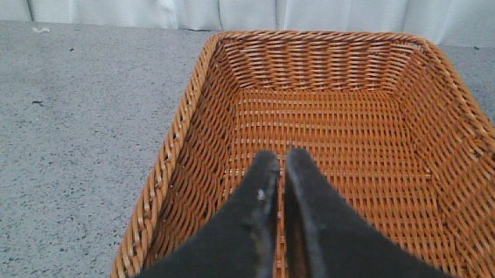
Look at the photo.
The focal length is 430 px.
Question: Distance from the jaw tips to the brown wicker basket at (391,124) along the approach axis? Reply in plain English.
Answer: The along-axis distance from the fingertips to the brown wicker basket at (391,124) works out to 27.4 cm.

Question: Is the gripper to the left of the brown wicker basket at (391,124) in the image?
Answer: yes

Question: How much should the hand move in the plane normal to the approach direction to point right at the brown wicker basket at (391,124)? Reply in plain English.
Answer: To center the brown wicker basket at (391,124) on the tool axis, the gripper moves 11.1 cm right and 11.5 cm down.

